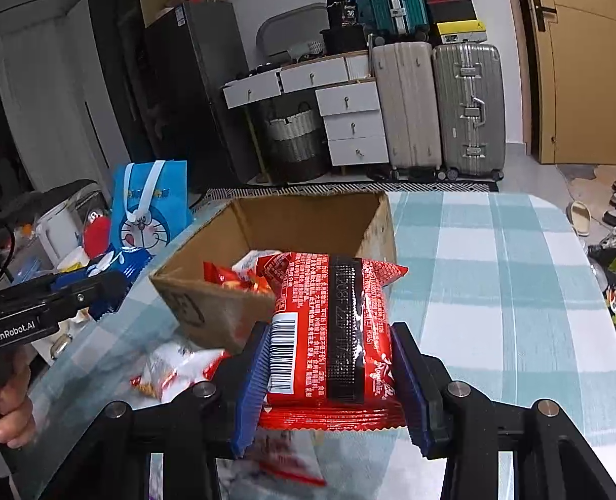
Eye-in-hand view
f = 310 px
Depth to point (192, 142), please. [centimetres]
264.9 cm

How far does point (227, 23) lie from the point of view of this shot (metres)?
2.192 m

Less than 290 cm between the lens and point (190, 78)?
Yes

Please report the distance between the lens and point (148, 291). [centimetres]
50.3 cm

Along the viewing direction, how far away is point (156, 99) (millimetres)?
2515 mm

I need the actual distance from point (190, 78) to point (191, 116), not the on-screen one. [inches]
14.6 in

